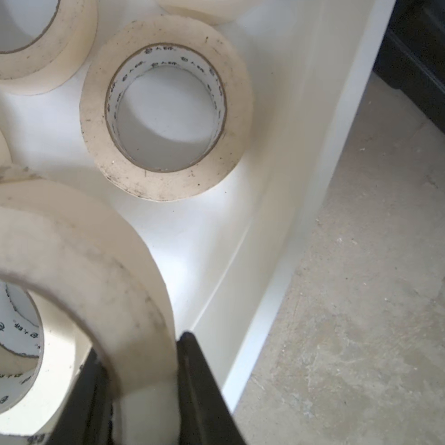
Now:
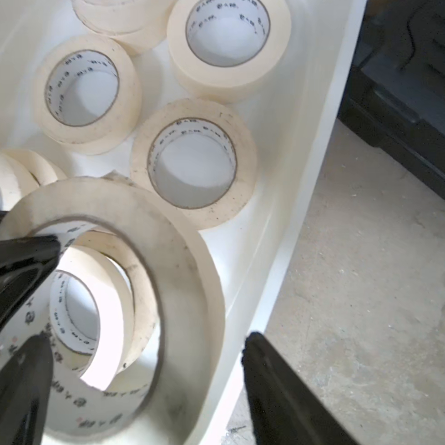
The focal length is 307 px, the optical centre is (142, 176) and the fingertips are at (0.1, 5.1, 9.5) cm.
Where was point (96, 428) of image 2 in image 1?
out of view
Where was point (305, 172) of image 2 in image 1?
[329, 136]
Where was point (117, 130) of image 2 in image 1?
[62, 60]
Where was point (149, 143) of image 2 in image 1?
[106, 80]
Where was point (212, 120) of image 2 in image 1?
[195, 48]
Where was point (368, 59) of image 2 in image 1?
out of view
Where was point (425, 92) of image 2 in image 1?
out of view
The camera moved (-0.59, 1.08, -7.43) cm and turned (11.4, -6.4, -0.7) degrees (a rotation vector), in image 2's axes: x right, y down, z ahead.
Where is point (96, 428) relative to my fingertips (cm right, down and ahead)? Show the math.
Match in image 1: out of view, so can't triangulate
Depth ≈ 11.9 cm
Right of the camera ≈ -1.8 cm
Down from the camera ≈ 9.1 cm
Offset = (right, down, depth) - fingertips = (-1.8, 9.1, 11.9) - (0.1, 5.1, 9.5) = (-1.9, 4.0, 2.4) cm
Is that point where the fingertips would close? no
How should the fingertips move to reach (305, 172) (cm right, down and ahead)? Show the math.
Match in image 1: (329, 136)
Lens distortion: small
Without the rotation = (329, 136) rotated by (-11.4, 6.4, 0.7) degrees = (379, 199)
Disparity in x = 379 - 305 = 74 px
Pixels from centre = 379 - 142 = 237 px
Depth = (focal length × move right - pixels from centre × move ahead) / disparity = (307 × (-0.59) - 237 × (-7.43)) / 74 = (-181.13 - (-1760.91)) / 74 = 1579.78 / 74 = 21.3 cm
Right of the camera = (x - centre x) × depth / focal length = (305 - 142) × 21.3 / 307 = 11.3 cm
Down from the camera = (y - centre y) × depth / focal length = (172 - 176) × 21.3 / 307 = -0.3 cm
Offset = (right, down, depth) - fingertips = (11.3, -0.3, 21.3) - (0.1, 5.1, 9.5) = (11.2, -5.4, 11.8) cm
Is that point where the fingertips would close? no
